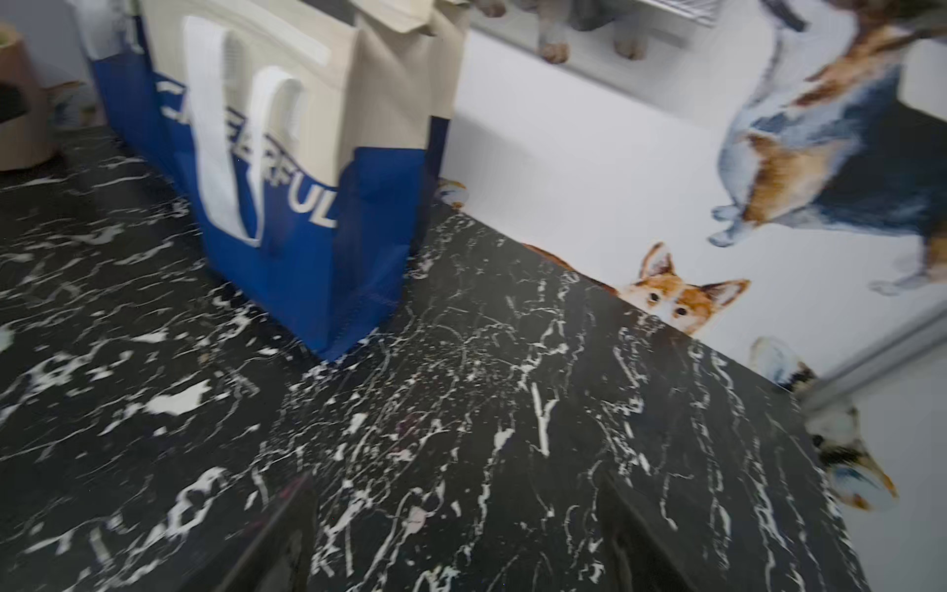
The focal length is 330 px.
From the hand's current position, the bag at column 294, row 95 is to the left.
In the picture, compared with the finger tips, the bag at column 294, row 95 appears higher.
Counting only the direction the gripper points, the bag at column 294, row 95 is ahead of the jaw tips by 18 centimetres.
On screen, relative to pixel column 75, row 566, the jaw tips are higher.
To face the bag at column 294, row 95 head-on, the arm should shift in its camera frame up.
